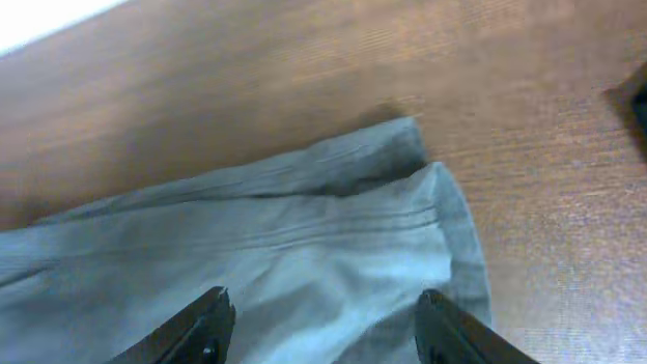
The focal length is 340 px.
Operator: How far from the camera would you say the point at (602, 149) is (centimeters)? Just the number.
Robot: 18.2
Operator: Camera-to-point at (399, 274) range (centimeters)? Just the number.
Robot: 20.3
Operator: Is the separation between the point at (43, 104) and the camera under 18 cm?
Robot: No.
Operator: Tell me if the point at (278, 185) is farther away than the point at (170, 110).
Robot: No.
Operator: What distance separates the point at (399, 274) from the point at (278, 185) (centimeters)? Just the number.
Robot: 10.4
